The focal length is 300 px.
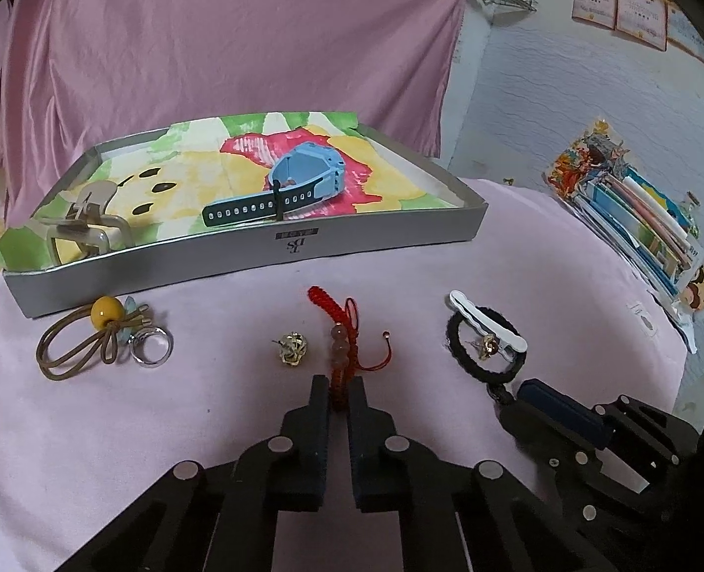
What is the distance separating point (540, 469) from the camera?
110 mm

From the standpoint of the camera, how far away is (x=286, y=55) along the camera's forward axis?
72.3 centimetres

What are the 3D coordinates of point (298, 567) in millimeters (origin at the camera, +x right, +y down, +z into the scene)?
(-17, 95, 68)

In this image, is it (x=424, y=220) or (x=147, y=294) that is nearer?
(x=147, y=294)

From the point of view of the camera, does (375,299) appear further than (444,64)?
No

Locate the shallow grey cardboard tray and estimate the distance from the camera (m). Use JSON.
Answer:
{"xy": [262, 255], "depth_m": 0.162}

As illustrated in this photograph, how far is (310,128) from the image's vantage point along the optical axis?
1.125 ft

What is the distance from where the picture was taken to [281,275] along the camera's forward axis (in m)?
0.170

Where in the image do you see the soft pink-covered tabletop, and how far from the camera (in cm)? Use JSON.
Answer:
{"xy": [119, 433], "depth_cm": 8.5}

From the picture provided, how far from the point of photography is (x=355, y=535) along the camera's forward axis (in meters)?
0.081

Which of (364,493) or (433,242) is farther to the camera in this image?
(433,242)

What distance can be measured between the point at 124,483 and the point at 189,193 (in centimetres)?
21.7

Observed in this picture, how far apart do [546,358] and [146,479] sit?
225 millimetres

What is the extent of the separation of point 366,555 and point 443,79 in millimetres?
1346

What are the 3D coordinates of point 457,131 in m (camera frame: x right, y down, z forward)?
(0.507, -0.747, 1.266)

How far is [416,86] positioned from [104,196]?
3.789 ft

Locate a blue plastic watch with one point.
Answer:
[292,181]

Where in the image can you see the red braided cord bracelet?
(350, 332)

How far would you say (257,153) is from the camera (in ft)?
0.984

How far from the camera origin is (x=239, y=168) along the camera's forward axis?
0.268 m

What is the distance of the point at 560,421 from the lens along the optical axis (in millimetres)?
114
